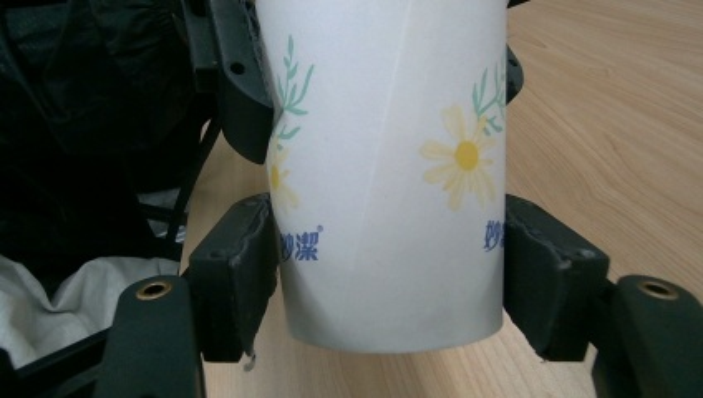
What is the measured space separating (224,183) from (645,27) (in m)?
0.45

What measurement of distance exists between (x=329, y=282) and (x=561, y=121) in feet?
0.97

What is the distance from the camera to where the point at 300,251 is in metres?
0.08

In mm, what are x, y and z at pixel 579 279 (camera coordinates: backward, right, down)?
(-67, 43, 15)

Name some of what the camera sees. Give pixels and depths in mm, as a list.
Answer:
- cup [390, 166]: 70 mm

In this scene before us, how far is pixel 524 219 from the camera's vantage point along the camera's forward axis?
8.3 centimetres

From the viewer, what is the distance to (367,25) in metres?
0.07

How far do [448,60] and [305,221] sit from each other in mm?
43

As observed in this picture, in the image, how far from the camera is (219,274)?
0.216ft

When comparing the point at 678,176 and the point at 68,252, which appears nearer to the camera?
the point at 678,176

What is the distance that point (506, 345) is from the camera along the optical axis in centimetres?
18.8

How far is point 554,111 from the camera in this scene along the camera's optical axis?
1.009 feet

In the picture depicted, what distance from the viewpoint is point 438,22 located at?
0.07 meters

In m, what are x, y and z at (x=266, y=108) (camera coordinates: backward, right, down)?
(-0.076, -0.018, -0.019)

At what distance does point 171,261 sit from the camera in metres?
0.37

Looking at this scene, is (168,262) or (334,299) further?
(168,262)

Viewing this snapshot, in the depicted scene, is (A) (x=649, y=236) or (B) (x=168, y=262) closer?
(A) (x=649, y=236)

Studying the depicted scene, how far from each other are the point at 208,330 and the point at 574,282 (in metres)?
0.07
